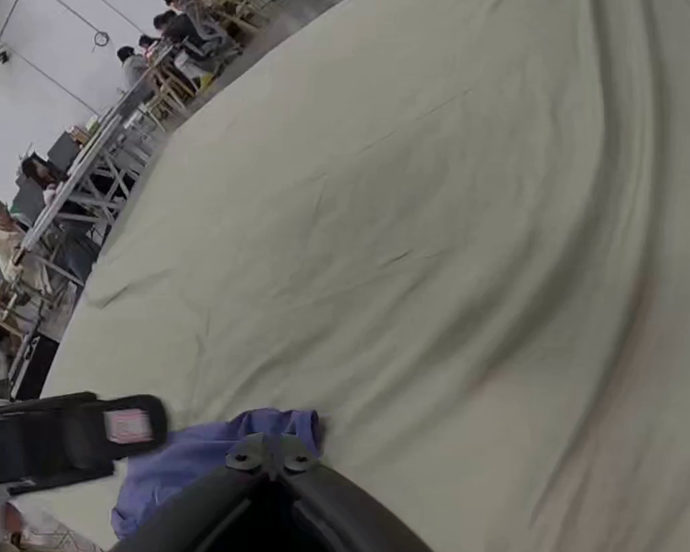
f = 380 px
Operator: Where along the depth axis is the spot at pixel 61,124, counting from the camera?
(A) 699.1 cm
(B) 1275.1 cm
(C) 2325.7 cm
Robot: (A) 699.1 cm
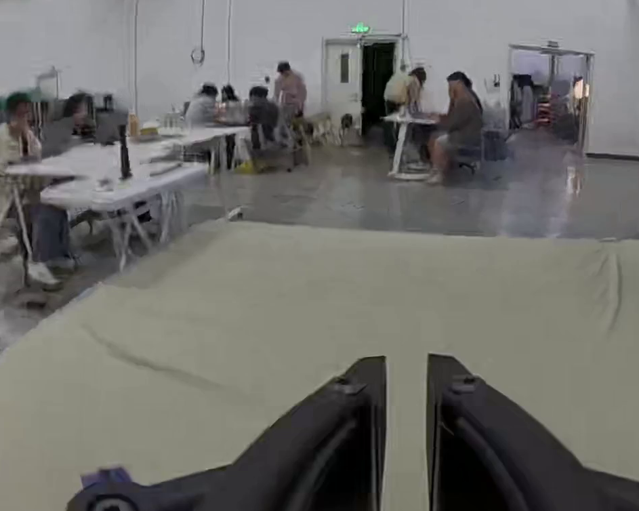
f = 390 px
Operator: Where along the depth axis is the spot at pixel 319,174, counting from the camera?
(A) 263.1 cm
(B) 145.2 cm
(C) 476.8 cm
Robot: (C) 476.8 cm
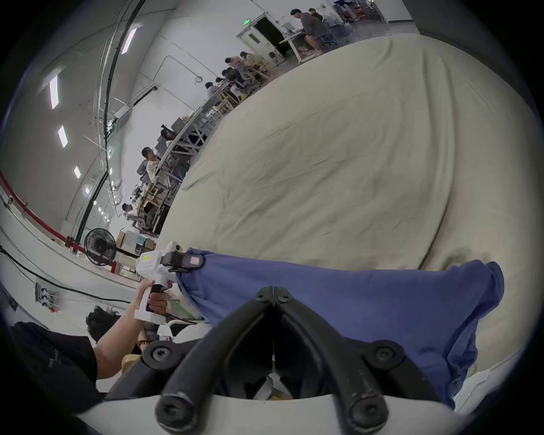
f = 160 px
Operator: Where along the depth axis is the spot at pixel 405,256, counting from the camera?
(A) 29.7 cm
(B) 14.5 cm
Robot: (B) 14.5 cm
